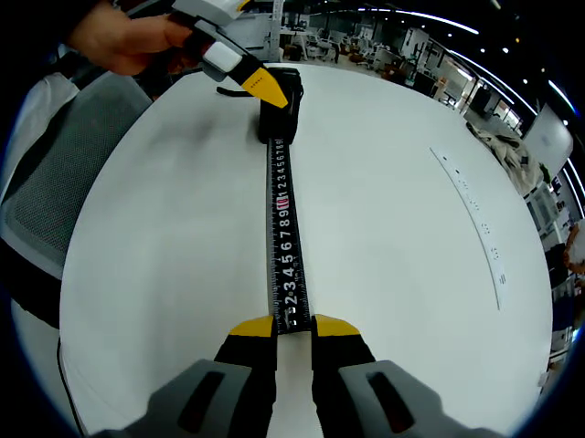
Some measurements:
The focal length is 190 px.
Compute the depth of the blade near column 284, row 237 in camera coordinates. Measure in cm. Use a full sentence. Answer: The image puts the blade near column 284, row 237 at a depth of 14.6 centimeters.
Distance from the blade near column 284, row 237 to the case near column 278, row 122 (cm)? Use a full sentence. Answer: In the real scene, the case near column 278, row 122 and the blade near column 284, row 237 are separated by 13.1 centimeters, point to point.
What's the range from the camera to the case near column 278, row 122 (cm)? Use a full sentence. Answer: The distance between the lens and the case near column 278, row 122 is 19.1 centimeters.
Out of the spot at pixel column 398, row 281 and the spot at pixel column 358, row 119, which one is the farther away? Use a full sentence. Answer: Comparing the spot at pixel column 398, row 281 with the spot at pixel column 358, row 119, the object at greater depth is the spot at pixel column 358, row 119.
What distance is the spot at pixel column 310, row 61 from the camera at (cm)? Use a full sentence. Answer: From the look of it, the spot at pixel column 310, row 61 is 293.0 centimeters from the camera.
Where along the depth axis is the spot at pixel column 423, row 358, counting from the camera (cm)? Use a full sentence. Answer: The spot at pixel column 423, row 358 sits 11.1 centimeters from the camera.
From the spot at pixel column 358, row 119, how far is the spot at pixel column 329, row 315 (cm)? Use a full sentence. Answer: The spot at pixel column 329, row 315 lies at a distance from the spot at pixel column 358, row 119 of about 29.2 centimeters.
